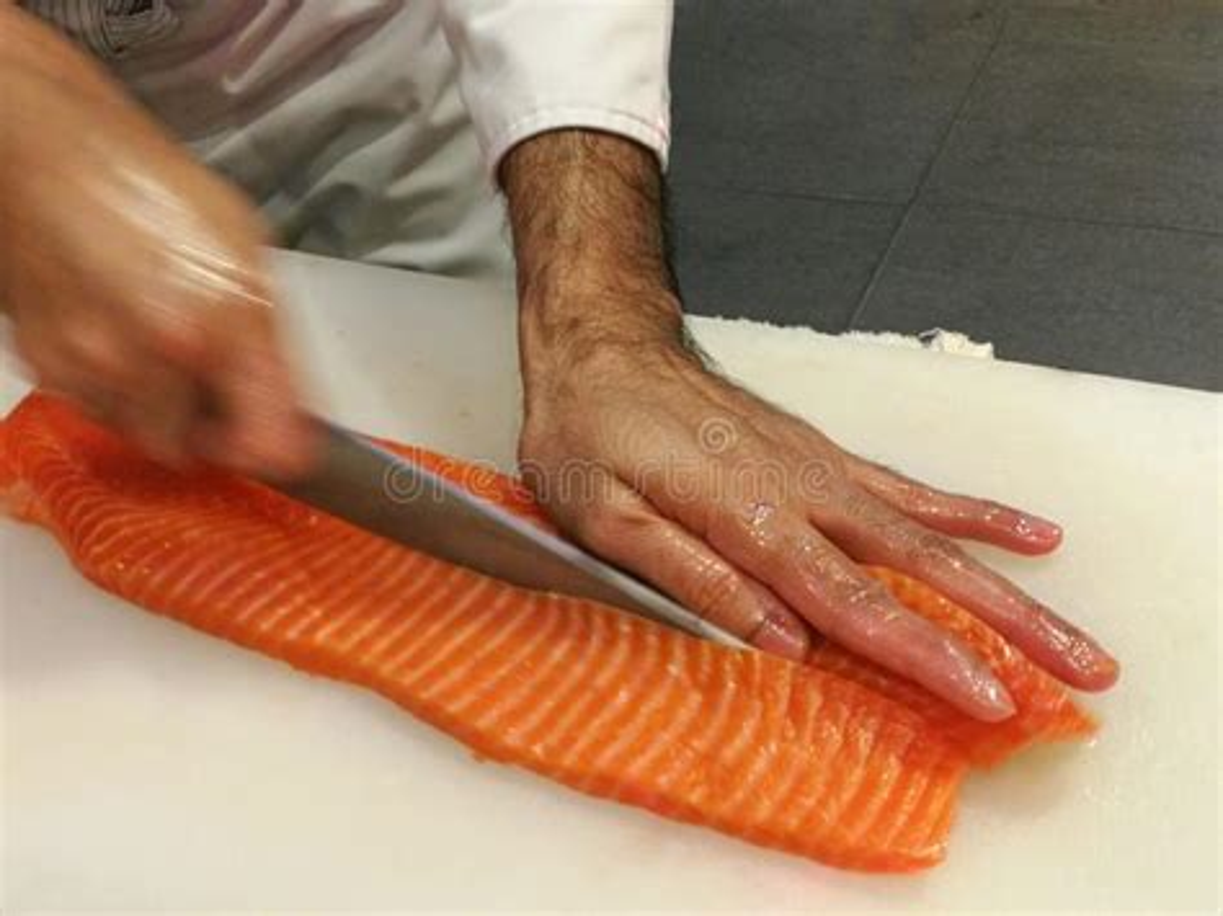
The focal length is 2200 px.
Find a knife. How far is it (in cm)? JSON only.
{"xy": [468, 530], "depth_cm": 71.3}
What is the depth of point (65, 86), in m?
0.625
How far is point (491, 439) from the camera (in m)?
0.809
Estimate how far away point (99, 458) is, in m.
0.772
